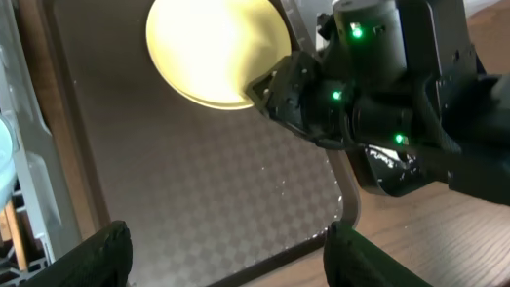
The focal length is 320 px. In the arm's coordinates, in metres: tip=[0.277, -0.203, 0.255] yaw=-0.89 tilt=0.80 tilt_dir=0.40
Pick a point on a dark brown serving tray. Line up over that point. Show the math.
Dark brown serving tray: at (219, 188)
Spot straight below the gripper: (152, 228)
Offset right in the picture: about 0.073 m
Offset up in the picture: about 0.044 m
Picture right, in the arm's axes = (cos(yaw), sin(yaw)) = (cos(-0.89), sin(-0.89)) = (0.629, -0.777)
Picture up, in the arm's axes = (-sin(yaw), cos(yaw)) = (0.777, 0.629)
Move = offset right * picture right + offset up * picture up = 0.073 * (0.629, -0.777) + 0.044 * (0.777, 0.629) = (0.080, -0.029) m
New position = tip + move = (0.277, -0.203) + (0.080, -0.029) = (0.357, -0.232) m
Distance to move = sqrt(0.080^2 + (-0.029)^2) = 0.085 m
Lined up before moving (within 0.02 m)? 0.085 >= 0.02, so no
